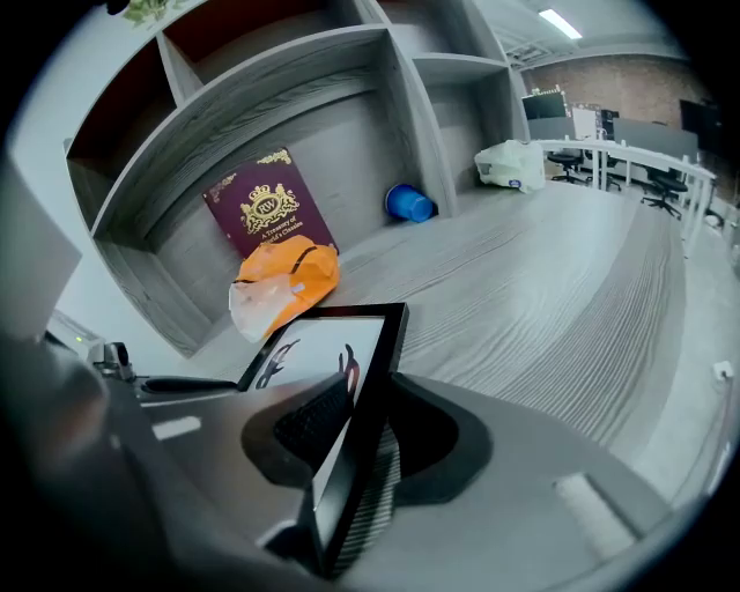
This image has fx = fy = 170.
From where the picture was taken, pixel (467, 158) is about 13.2in away.
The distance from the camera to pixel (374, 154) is 11.6in.
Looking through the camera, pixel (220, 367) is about 7.5in away.
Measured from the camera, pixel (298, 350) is 5.9in away.
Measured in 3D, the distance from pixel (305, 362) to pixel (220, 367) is 6.6in.
